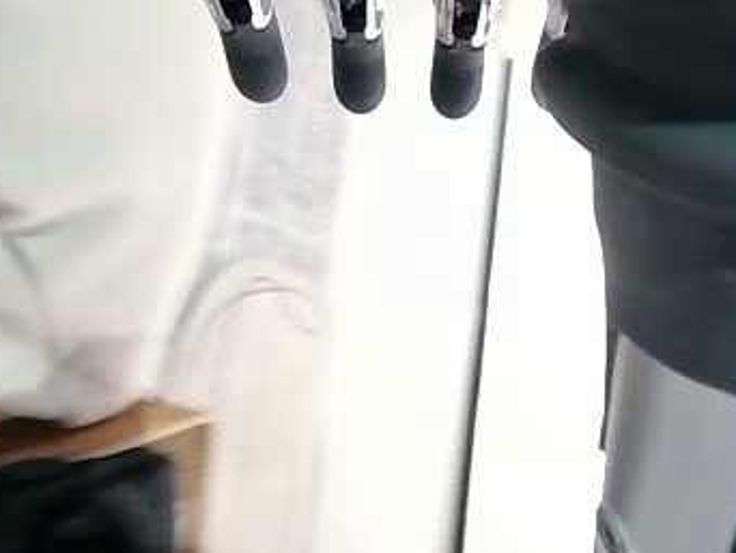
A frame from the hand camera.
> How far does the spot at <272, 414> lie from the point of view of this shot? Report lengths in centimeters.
119.1cm
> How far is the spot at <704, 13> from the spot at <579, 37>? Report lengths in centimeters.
1.3cm
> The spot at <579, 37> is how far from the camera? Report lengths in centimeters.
6.0cm
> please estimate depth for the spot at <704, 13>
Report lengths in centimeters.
4.8cm
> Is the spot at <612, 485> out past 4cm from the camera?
yes
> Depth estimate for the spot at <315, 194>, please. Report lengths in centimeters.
127.2cm
